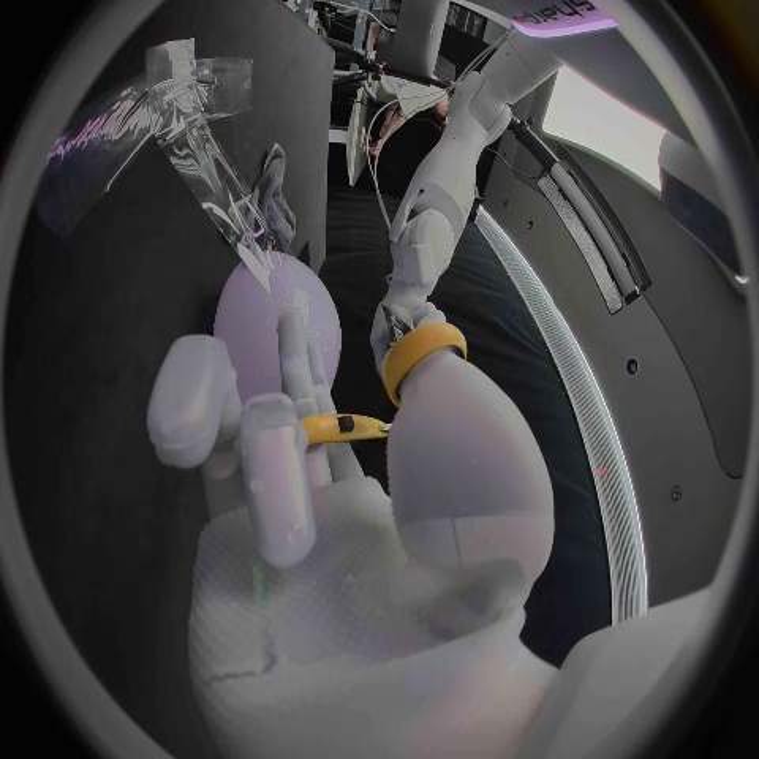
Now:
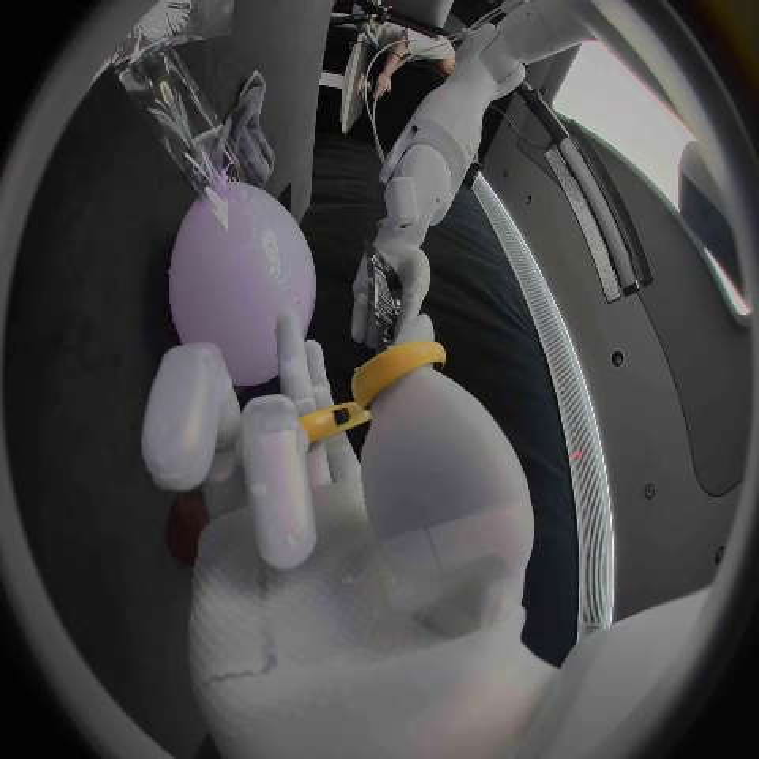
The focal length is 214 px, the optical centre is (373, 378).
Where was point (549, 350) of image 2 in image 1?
[564, 370]
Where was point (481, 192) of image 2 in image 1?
[484, 225]
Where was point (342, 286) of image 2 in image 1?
[360, 332]
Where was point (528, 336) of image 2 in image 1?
[543, 359]
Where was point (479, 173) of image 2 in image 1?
[481, 206]
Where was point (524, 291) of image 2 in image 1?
[534, 316]
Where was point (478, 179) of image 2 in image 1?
[480, 213]
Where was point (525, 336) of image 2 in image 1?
[539, 360]
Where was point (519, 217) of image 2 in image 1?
[522, 243]
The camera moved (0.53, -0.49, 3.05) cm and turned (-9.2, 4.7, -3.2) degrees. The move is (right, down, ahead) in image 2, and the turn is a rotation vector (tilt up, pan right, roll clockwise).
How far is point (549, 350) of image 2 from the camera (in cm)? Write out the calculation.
Match in image 1: (564, 370)
Lens distortion: too large to triangulate
Depth by eye ≈ 123.3 cm
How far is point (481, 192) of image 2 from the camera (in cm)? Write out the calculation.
Match in image 1: (484, 225)
Lens distortion: too large to triangulate
Depth by eye ≈ 201.2 cm
